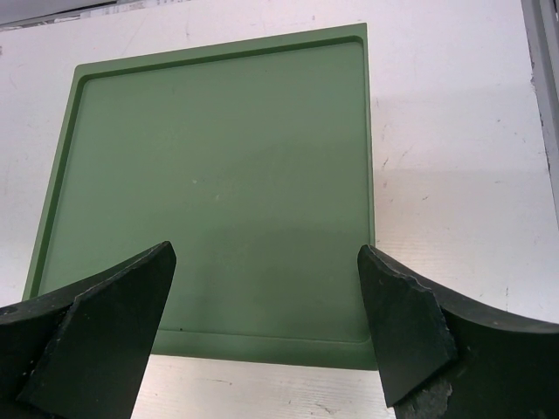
Q: Depth-wise, the point at <76, 376> or the green top tray @ <210, 157>: which comes first?
[A] the green top tray @ <210, 157>
[B] the point at <76, 376>
A: B
Q: Give me the depth of the point at <391, 372>.
[A] 10.8 cm
[B] 3.3 cm
[C] 1.8 cm
[D] 6.0 cm
A: A
Q: In this image, which is closer: the point at <176, 329> or the point at <65, 386>?
[A] the point at <65, 386>
[B] the point at <176, 329>
A: A
Q: distance from the green top tray @ <210, 157> to the point at <391, 372>?
[A] 8.4 cm
[B] 23.6 cm
[C] 14.1 cm
[D] 39.5 cm
A: C
